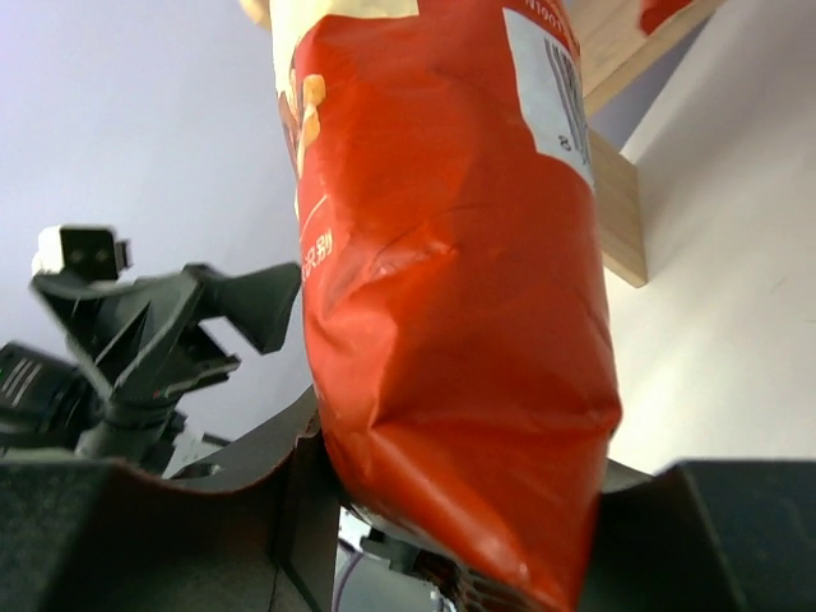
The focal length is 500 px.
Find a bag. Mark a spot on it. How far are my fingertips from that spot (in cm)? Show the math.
Where the fingertips would meet: pixel (407, 376), depth ≈ 14.9 cm
Bag: pixel (460, 347), depth ≈ 6.4 cm
Ahead = object depth - fingertip depth = 6.4 - 14.9 = -8.5 cm
Right of the fingertips ≈ 0.8 cm
Down from the fingertips ≈ -1.5 cm
Straight-line distance = √(ahead² + right² + down²) = √((-8.5)² + 0.8² + (-1.5)²) = 8.7 cm
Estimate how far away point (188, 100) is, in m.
0.599
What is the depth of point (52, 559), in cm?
3.2
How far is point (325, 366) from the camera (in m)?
0.075
